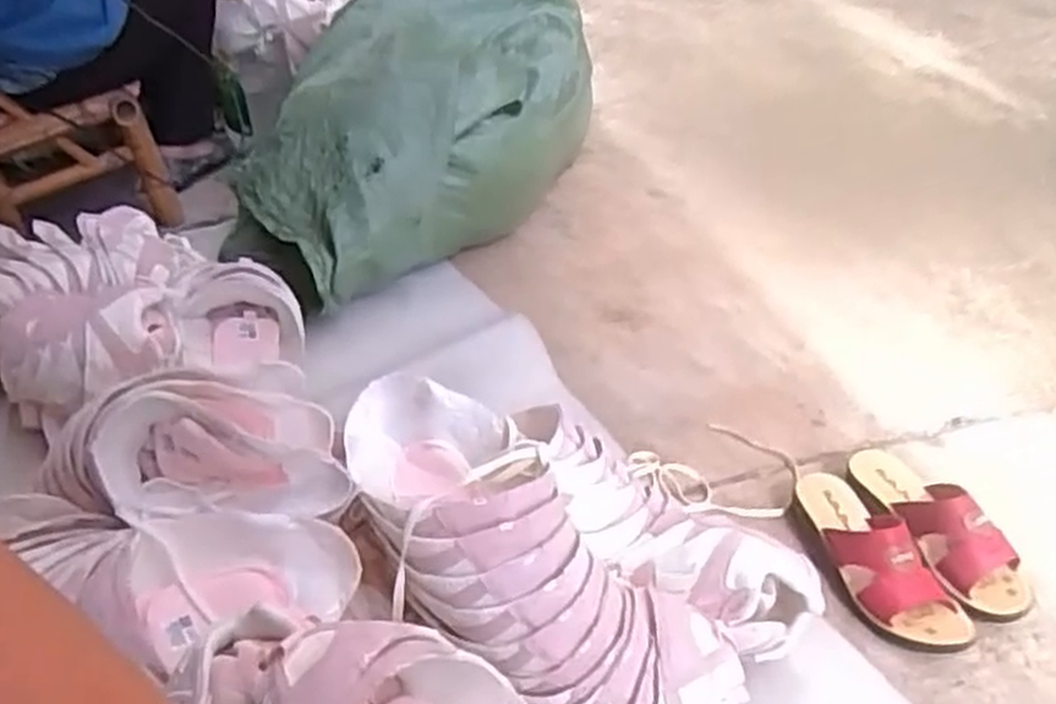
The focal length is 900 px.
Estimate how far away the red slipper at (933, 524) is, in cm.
96.8
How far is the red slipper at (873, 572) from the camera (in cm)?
93.7
